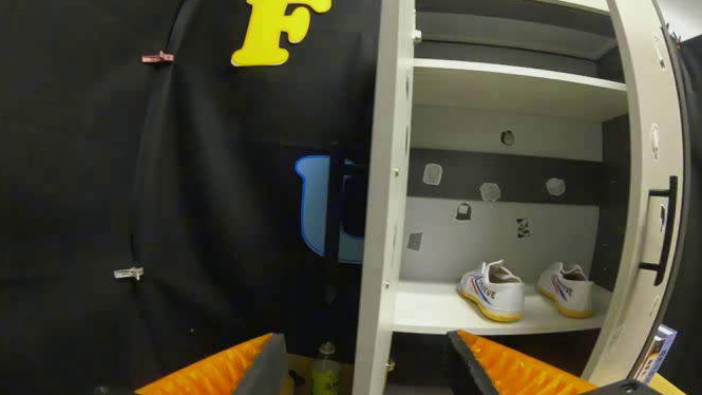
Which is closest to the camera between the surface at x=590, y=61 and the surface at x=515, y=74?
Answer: the surface at x=515, y=74
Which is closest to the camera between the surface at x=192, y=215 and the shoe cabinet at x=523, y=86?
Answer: the shoe cabinet at x=523, y=86
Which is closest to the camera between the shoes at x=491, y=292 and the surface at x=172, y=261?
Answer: the shoes at x=491, y=292
